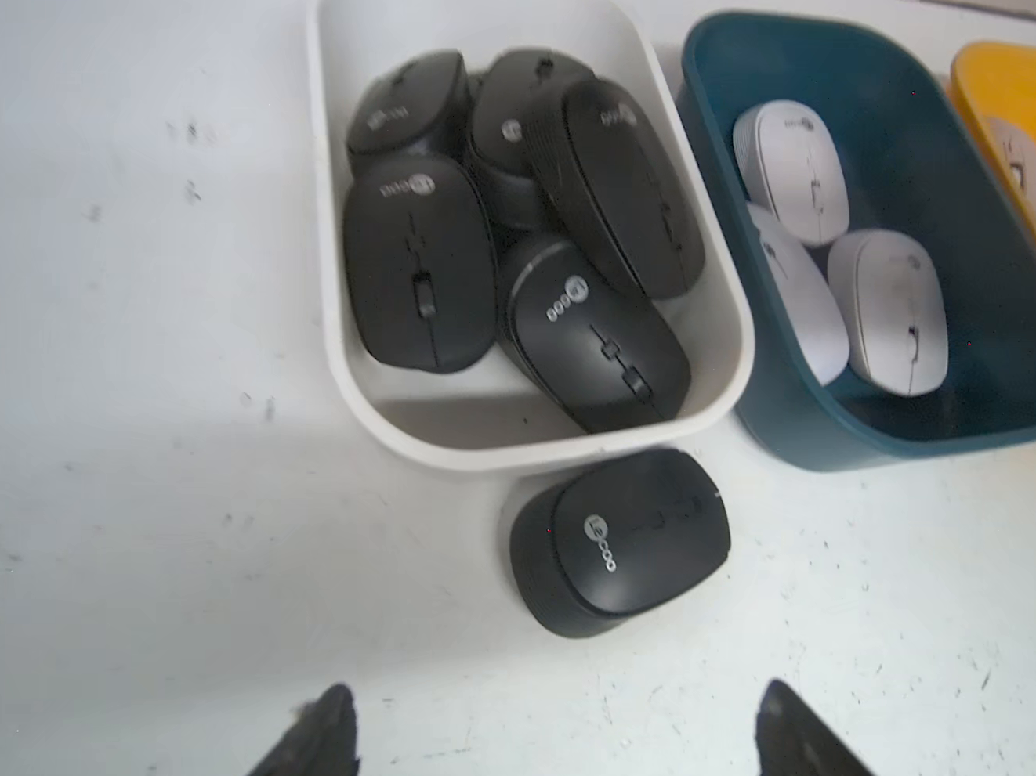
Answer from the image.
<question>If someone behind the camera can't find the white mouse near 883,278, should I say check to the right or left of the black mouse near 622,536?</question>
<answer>right</answer>
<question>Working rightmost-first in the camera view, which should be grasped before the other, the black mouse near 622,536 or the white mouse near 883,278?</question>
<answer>the white mouse</answer>
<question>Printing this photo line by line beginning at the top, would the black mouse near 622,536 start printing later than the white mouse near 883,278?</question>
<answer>yes</answer>
